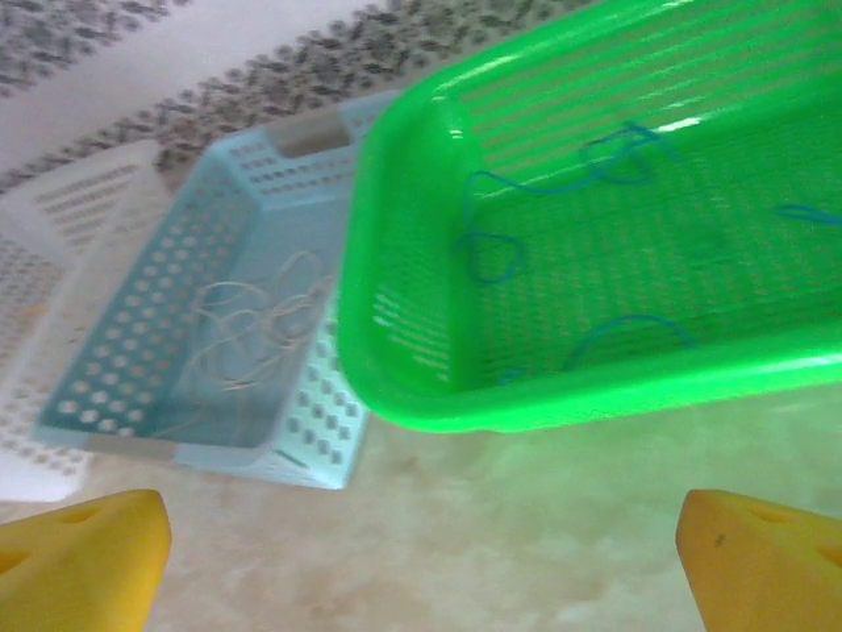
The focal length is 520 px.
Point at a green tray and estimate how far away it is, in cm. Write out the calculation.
Position in the image: (734, 82)
Edges: (353, 215), (780, 215)
Span in pixels = 780 - 353 = 427 px
True span ≈ 24.7 cm
Distance from the camera = focal length × true span / span in pixels = 520 × 24.7 / 427 = 30.1 cm
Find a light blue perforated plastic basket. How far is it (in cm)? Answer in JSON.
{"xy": [253, 207], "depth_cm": 51.1}
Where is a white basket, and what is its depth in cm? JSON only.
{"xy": [76, 224], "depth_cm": 57.2}
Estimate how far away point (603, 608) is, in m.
0.228
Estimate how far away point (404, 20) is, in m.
0.469
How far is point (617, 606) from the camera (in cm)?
22.6
